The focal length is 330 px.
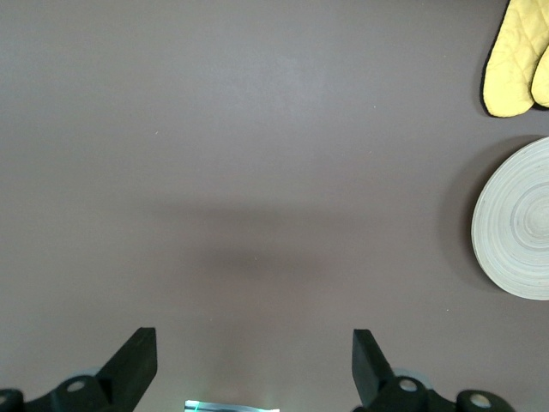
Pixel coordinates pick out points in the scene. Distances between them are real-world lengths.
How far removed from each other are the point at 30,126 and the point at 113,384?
2.002ft

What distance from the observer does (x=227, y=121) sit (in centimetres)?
56.2

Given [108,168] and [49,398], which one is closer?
[49,398]

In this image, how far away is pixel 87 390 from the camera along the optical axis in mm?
102

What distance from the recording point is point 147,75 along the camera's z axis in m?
0.545

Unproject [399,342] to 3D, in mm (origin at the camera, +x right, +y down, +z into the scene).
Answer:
(244, 266, 659)

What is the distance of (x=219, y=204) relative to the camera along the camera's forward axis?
1.943 feet

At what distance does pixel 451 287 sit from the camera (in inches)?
25.01

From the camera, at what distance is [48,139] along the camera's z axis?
56.6 centimetres

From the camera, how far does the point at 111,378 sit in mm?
114

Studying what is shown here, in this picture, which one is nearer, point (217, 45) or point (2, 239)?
point (217, 45)

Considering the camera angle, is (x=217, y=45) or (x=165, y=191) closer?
(x=217, y=45)

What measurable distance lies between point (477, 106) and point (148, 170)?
576 millimetres

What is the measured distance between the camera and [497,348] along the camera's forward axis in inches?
26.17

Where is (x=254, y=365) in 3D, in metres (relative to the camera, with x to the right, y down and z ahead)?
(-0.046, 0.313, 0.667)

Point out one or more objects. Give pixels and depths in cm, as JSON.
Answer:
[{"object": "plate", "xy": [515, 222], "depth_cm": 58.8}]

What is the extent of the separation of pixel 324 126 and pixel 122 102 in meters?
0.343

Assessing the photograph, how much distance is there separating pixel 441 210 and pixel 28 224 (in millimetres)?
751
